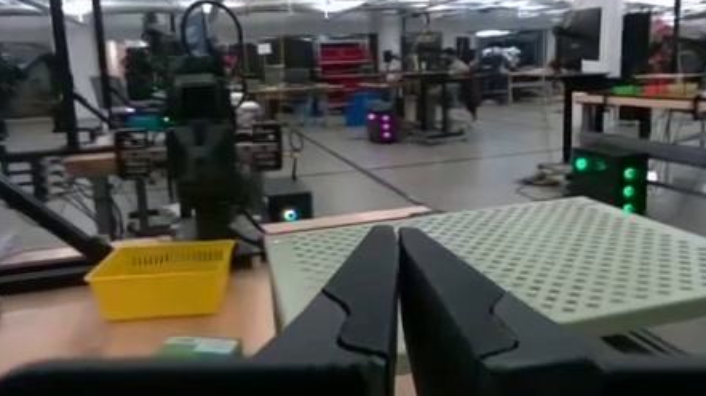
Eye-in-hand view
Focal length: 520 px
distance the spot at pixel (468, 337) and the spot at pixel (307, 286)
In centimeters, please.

~28 centimeters

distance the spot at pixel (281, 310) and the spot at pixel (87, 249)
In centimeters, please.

~50 centimeters

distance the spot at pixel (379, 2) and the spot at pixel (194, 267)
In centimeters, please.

~471 centimeters

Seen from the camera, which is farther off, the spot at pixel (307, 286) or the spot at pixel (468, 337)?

The spot at pixel (307, 286)

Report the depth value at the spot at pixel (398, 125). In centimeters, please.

~542 centimeters

